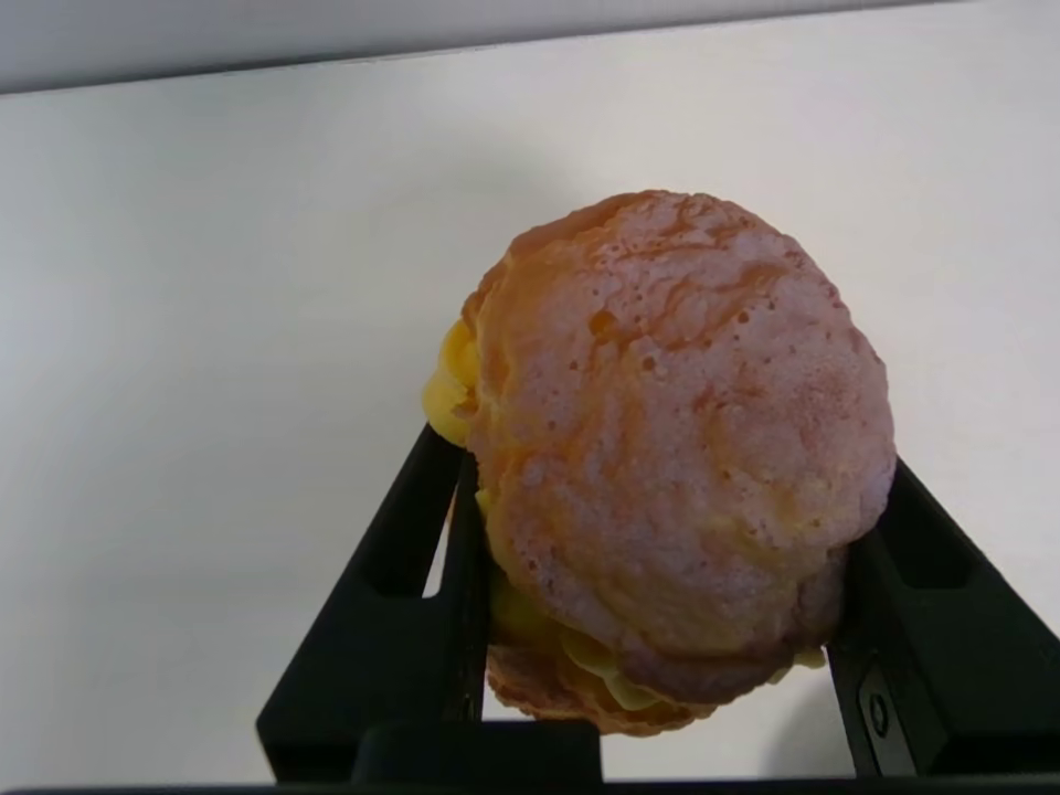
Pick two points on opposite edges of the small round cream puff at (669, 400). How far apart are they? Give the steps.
True span ≈ 7.2 cm
Endpoints: (640, 192), (713, 709)
Span in pixels = √((713 - 640)² + (709 - 192)²) = 522 px
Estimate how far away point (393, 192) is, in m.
0.21
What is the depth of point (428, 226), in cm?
21.0
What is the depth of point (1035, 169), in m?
0.19
